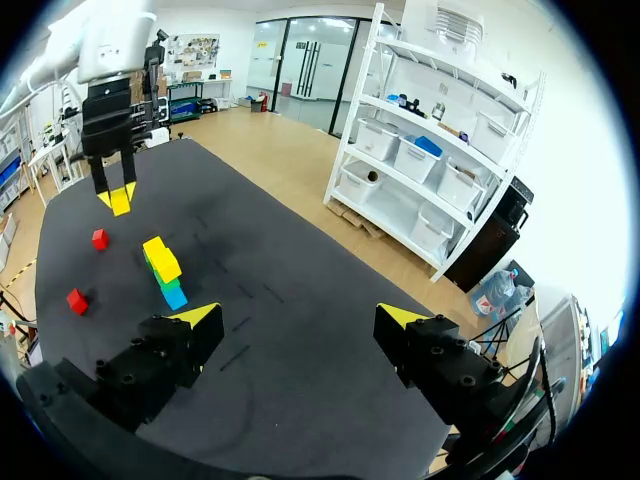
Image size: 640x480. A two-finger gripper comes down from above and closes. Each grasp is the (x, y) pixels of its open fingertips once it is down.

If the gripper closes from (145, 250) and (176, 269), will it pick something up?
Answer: No

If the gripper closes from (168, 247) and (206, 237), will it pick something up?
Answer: No

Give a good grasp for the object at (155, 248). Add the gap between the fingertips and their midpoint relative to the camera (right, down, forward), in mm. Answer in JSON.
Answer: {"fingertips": [[149, 276], [182, 260]], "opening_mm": 59, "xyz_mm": [-204, 51, 254]}

